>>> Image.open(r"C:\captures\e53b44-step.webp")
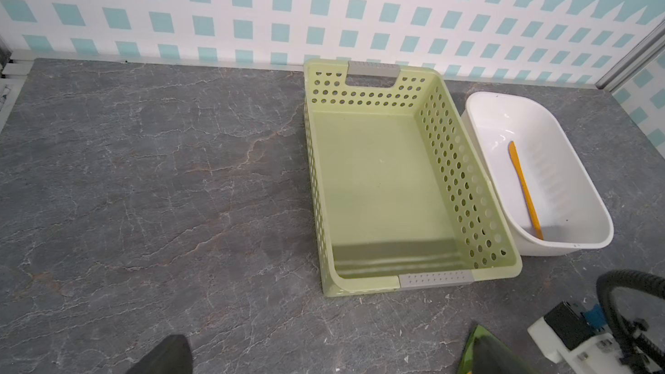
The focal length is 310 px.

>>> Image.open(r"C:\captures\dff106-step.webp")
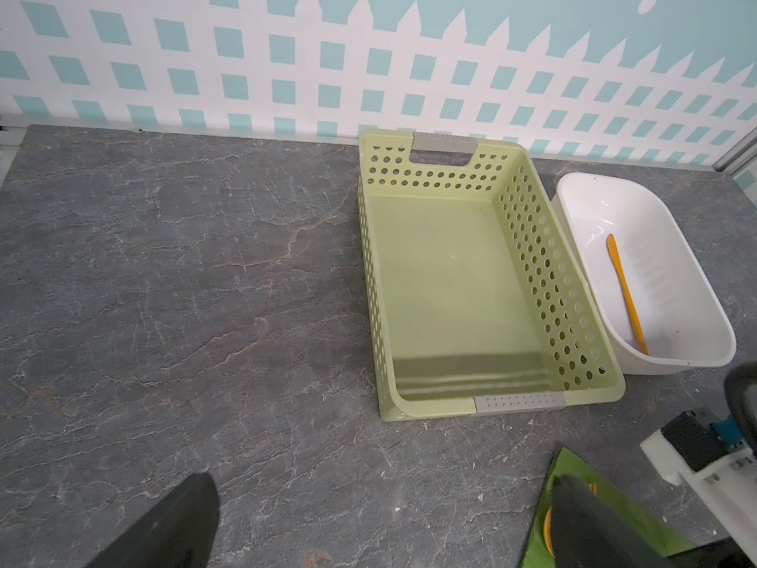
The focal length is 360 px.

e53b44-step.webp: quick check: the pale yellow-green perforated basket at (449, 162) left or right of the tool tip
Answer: right
